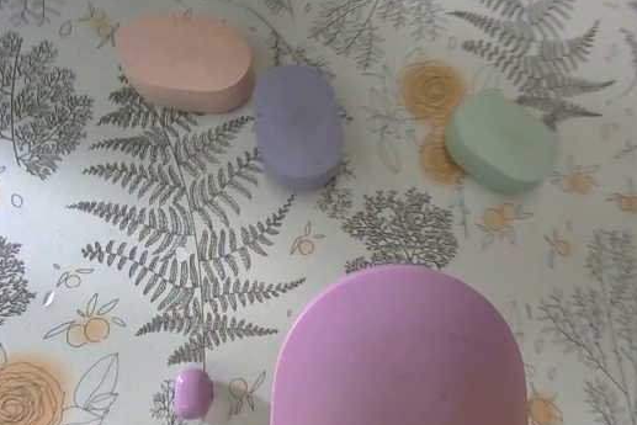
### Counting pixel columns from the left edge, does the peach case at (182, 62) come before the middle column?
yes

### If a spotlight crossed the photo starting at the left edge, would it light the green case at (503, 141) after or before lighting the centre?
after

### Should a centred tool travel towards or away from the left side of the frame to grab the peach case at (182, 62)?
towards

